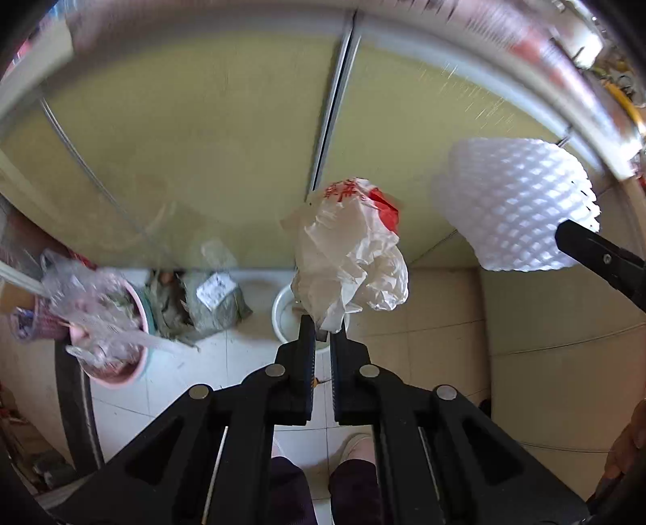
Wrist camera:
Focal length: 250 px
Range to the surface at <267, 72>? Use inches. Approximately 6.3 in.
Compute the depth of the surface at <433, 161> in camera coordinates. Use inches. Approximately 11.2 in.
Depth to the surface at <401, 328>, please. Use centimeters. Approximately 76.4 cm.
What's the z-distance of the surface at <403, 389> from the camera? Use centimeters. Approximately 6.7 cm.
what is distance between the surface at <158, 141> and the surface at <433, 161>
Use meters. Approximately 0.337 m.
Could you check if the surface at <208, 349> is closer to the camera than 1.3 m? Yes.
